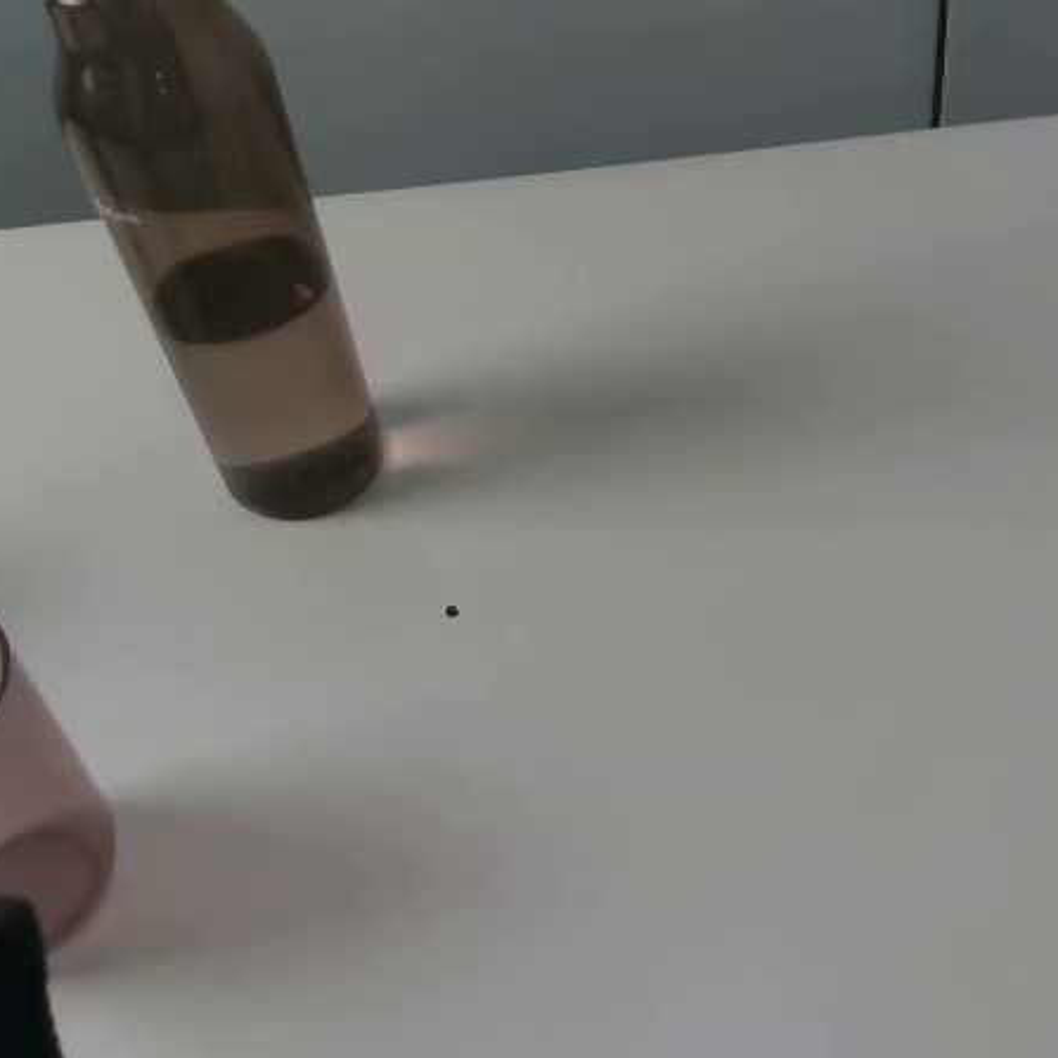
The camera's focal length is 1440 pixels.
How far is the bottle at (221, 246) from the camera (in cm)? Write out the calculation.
True size ~ 6.2 cm
Endpoints: (130, 274), (316, 218)
Size in pixels = sqrt((316 - 130)**2 + (274 - 218)**2) = 194 px
Distance = focal length * true size / size in pixels = 1440 * 6.2 / 194 = 46.0 cm
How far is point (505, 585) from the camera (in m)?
0.501
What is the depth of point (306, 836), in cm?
43.8
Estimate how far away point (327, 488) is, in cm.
53.5
